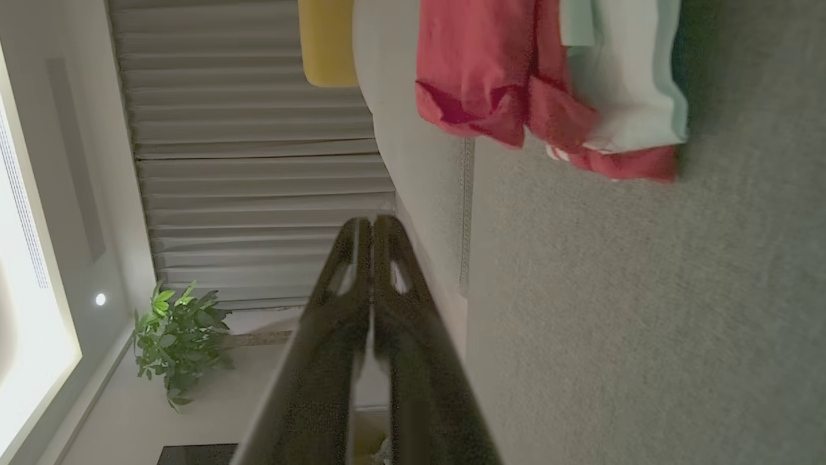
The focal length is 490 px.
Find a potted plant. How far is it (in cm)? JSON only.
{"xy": [182, 329], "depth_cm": 336.5}
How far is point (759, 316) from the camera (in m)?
0.128
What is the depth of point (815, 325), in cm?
11.3
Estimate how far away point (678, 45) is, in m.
0.152
